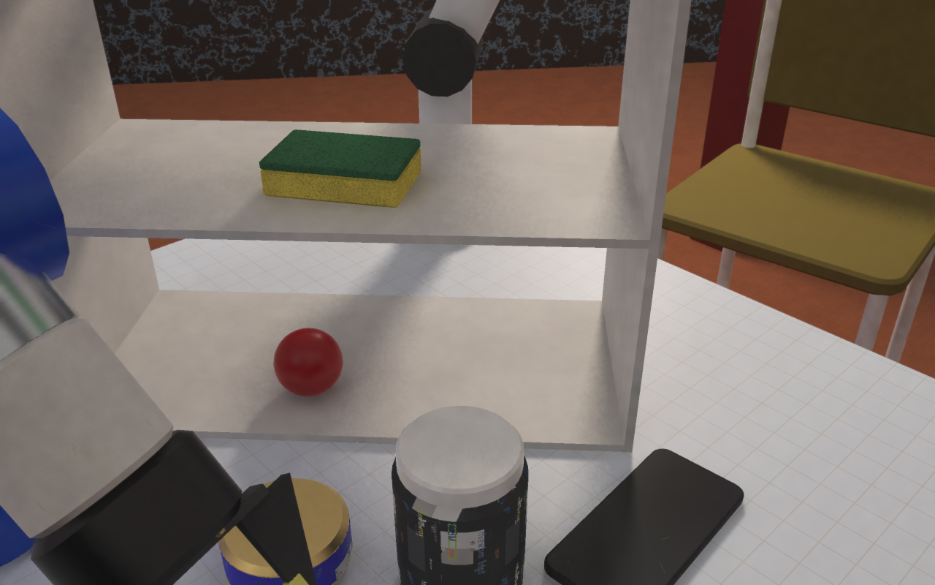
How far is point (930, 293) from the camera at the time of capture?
2129 millimetres

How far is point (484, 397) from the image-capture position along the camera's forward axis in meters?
0.705

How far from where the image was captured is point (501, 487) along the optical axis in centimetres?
47.4

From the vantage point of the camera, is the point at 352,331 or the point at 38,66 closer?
the point at 38,66

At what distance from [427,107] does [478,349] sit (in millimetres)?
295

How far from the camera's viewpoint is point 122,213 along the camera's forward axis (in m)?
0.596

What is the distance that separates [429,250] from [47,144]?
0.409m

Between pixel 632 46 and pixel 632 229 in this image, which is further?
pixel 632 46

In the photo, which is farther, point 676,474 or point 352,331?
point 352,331

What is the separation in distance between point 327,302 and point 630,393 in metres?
0.337

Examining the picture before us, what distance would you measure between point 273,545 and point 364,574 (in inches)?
7.20

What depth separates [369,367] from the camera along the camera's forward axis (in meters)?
0.741

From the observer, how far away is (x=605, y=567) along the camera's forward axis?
552 millimetres

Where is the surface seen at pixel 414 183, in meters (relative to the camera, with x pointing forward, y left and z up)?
(0.638, 0.040, 0.083)

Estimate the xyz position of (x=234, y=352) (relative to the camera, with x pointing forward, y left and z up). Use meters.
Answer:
(0.760, 0.210, -0.054)

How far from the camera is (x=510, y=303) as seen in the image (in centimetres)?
82.8

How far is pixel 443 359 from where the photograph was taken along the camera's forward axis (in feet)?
2.463
